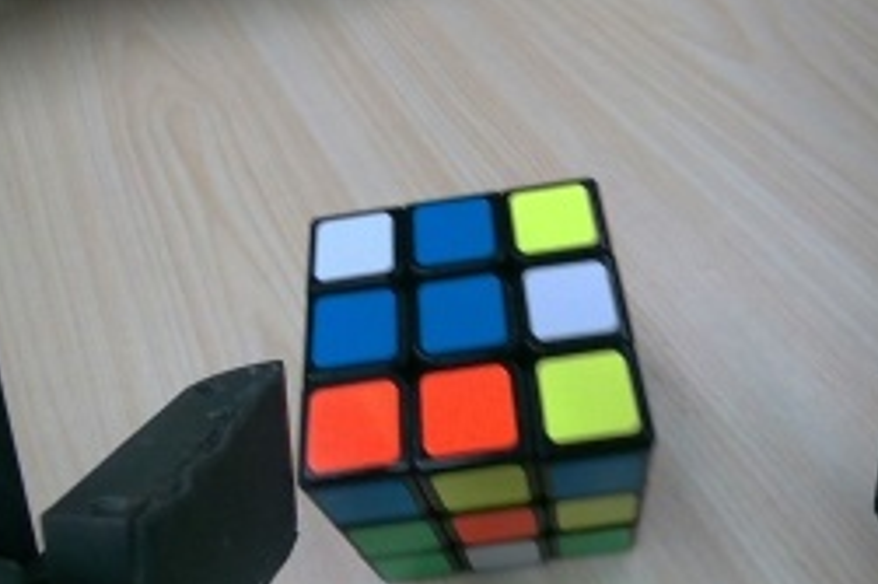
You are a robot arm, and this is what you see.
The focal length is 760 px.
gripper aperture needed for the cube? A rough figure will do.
6cm

